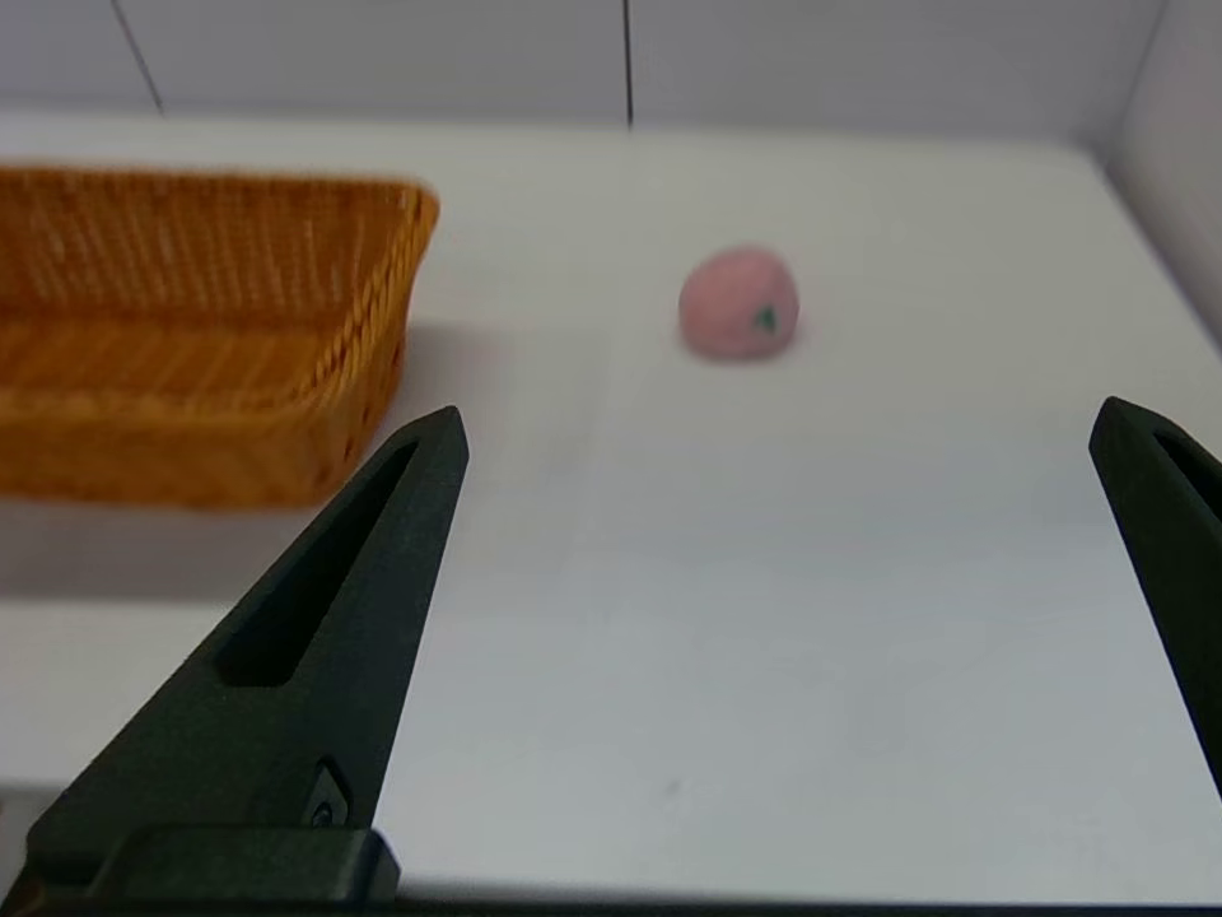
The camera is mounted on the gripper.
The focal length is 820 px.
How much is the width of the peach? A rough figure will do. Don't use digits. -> Six centimetres.
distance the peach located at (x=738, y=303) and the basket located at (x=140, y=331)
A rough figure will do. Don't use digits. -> Thirty-two centimetres.
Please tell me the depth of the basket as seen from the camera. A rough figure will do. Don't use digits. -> Forty-four centimetres.
